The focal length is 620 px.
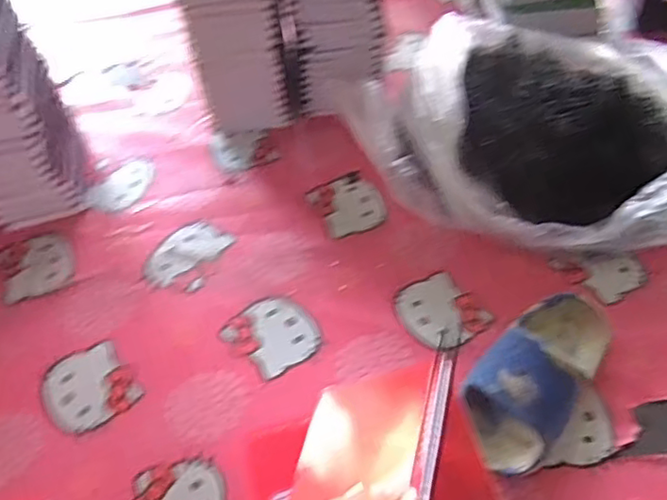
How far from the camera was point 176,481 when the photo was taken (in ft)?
1.657

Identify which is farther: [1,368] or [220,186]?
[220,186]

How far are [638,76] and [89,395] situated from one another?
64.5 centimetres

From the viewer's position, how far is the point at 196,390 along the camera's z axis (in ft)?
1.821

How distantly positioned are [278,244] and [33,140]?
250 millimetres

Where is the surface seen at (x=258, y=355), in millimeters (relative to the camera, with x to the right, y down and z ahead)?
(-66, 94, 565)

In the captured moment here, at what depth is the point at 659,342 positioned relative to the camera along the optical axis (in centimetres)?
55.0

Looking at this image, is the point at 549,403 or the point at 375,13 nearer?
the point at 549,403

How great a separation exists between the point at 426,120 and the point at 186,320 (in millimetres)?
306

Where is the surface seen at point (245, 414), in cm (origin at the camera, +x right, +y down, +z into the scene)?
(-7.4, 13.9, 53.3)

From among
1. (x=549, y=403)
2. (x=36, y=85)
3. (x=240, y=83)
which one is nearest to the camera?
(x=549, y=403)

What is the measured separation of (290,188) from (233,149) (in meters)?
0.095

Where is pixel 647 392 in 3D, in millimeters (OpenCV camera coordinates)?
(270, 123, 522)

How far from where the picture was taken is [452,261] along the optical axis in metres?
0.610

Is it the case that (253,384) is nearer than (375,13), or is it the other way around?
(253,384)

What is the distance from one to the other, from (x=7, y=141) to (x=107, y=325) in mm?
193

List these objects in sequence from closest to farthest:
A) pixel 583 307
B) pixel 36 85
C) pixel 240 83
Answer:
pixel 583 307
pixel 36 85
pixel 240 83

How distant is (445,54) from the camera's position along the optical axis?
0.666 metres

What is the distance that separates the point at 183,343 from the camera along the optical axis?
58.2 cm

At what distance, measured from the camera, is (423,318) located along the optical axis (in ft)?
1.890

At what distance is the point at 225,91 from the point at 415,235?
28.1 centimetres

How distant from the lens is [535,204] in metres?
0.584

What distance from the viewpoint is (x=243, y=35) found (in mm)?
697
